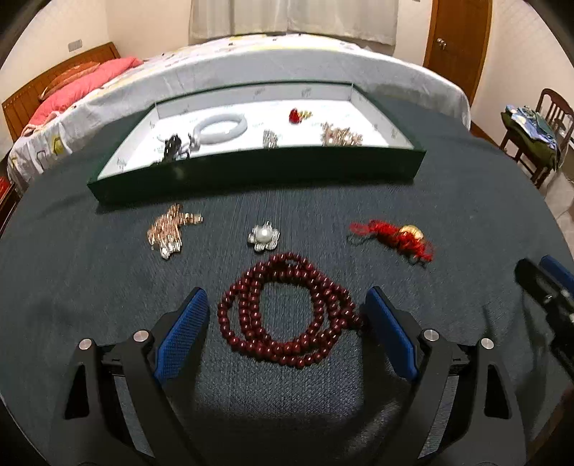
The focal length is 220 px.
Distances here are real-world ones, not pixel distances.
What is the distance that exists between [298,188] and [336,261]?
7.1cm

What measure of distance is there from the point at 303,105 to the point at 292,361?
0.316 metres

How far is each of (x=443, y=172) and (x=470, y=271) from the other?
0.428ft

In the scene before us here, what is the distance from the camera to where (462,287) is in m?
0.122

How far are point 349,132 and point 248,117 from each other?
135 millimetres

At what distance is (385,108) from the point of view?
222mm

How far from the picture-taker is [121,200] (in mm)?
170

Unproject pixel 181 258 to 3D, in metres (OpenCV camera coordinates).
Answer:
(-0.073, 0.019, 0.139)

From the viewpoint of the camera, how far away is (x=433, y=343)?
6.2cm

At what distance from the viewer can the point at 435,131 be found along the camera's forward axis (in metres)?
0.282

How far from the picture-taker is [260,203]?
169mm

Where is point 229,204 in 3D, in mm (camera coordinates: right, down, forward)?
(-45, -21, 168)

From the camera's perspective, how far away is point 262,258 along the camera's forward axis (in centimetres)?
14.0

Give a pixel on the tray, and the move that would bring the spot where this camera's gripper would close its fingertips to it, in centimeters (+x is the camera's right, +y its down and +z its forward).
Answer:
[251,172], offset (-2.8, -8.2, 3.9)

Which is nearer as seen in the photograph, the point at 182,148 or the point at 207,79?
the point at 182,148

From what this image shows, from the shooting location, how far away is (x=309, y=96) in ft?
0.983

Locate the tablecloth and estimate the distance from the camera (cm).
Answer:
(448, 201), 17.5 cm

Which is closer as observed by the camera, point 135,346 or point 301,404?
point 135,346
